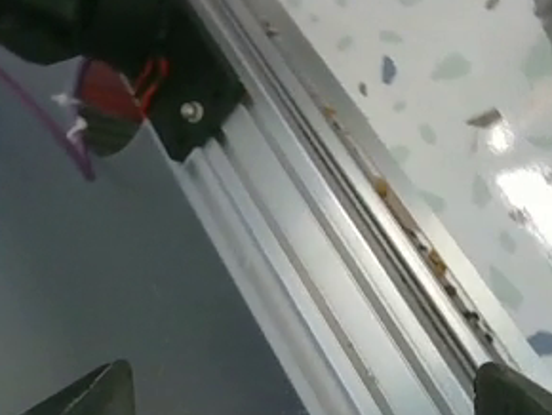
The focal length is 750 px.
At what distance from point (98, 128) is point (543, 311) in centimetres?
35.5

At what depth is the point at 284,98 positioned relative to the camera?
0.457 meters

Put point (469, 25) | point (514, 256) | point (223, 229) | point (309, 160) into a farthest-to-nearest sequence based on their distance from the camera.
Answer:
point (223, 229)
point (309, 160)
point (469, 25)
point (514, 256)

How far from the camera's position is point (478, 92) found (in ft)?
1.226

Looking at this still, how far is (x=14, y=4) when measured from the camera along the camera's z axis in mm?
411

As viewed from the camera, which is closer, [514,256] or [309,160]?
[514,256]

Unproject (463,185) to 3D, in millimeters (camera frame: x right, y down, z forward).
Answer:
(94, -11, 374)

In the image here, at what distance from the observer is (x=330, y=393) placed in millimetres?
409

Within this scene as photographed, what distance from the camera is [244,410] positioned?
447 millimetres

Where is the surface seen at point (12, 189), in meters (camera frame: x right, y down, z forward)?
(-0.218, -0.014, 0.635)

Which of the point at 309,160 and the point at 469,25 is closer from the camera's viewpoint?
the point at 469,25

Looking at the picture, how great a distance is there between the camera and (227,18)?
1.620ft

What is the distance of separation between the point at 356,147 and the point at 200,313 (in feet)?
0.492

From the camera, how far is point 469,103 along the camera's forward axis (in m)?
0.376

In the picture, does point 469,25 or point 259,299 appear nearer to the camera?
point 469,25

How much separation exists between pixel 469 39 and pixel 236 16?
0.548 feet

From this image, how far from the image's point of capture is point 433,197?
38.4 cm

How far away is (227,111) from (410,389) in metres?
0.207

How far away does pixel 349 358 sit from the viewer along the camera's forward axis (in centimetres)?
40.4

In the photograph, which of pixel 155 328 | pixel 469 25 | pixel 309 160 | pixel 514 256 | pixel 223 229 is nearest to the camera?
pixel 514 256

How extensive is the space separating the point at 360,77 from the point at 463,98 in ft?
0.217

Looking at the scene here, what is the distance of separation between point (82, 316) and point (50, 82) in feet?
0.620

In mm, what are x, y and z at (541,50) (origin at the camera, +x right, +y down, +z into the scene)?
(125, -73, 355)
